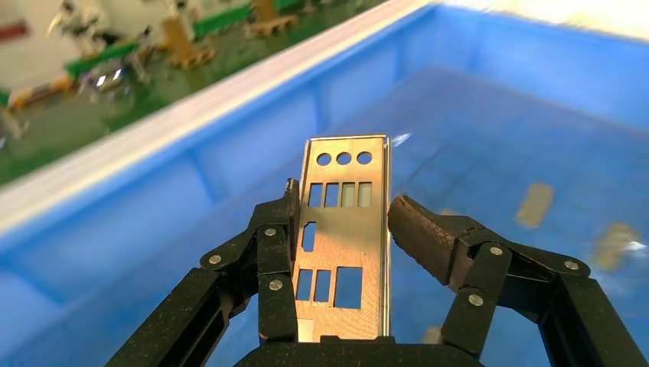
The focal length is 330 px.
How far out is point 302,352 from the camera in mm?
75

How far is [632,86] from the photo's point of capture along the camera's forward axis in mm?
302

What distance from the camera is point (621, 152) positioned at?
295 millimetres
